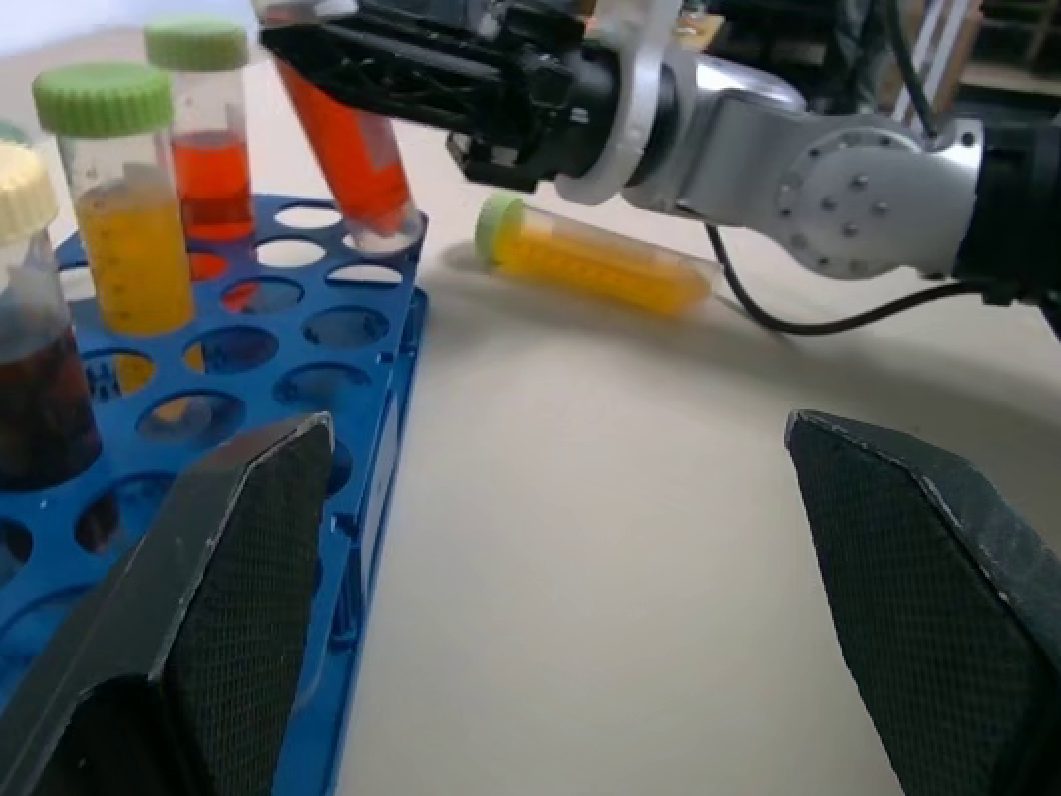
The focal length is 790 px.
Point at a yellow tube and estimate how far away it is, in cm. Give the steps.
Pixel: (595, 258)
Edges: (477, 225), (701, 303)
Apparent size = √((701 - 477)² + (303 - 225)²) = 237 px
Physical size ≈ 11.2 cm
Distance = focal length × physical size / apparent size = 790 × 11.2 / 237 = 37.3 cm
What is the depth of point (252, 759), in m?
0.07
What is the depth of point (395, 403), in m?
0.26
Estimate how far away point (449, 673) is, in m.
0.20
